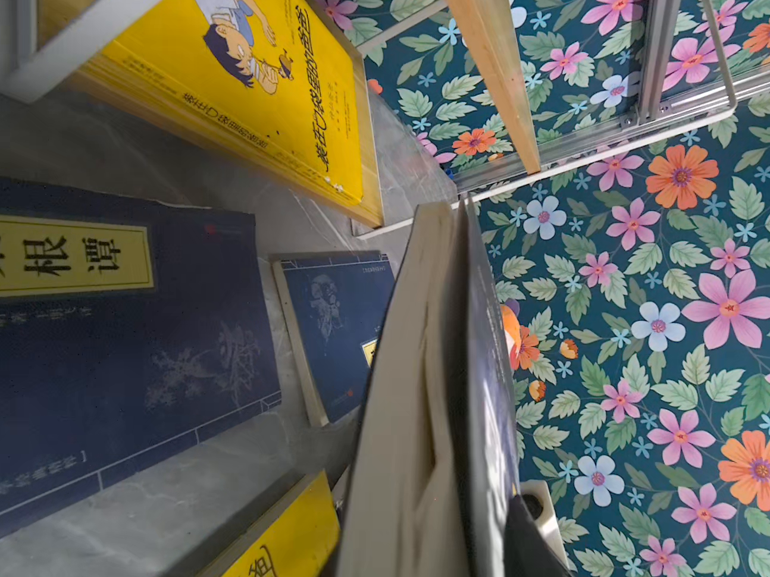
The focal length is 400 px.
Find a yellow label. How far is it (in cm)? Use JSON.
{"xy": [0, 245], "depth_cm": 15.7}
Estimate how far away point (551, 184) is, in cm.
85.9
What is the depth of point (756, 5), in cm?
57.4
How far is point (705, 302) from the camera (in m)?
0.728
